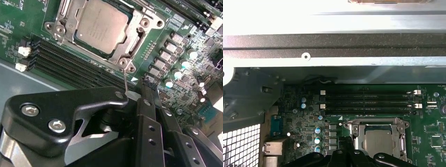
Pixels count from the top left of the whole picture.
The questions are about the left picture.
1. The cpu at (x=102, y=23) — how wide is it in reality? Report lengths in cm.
About 4.4 cm
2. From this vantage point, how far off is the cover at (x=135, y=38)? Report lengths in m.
About 0.181 m
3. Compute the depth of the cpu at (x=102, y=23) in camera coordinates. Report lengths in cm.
About 17.4 cm
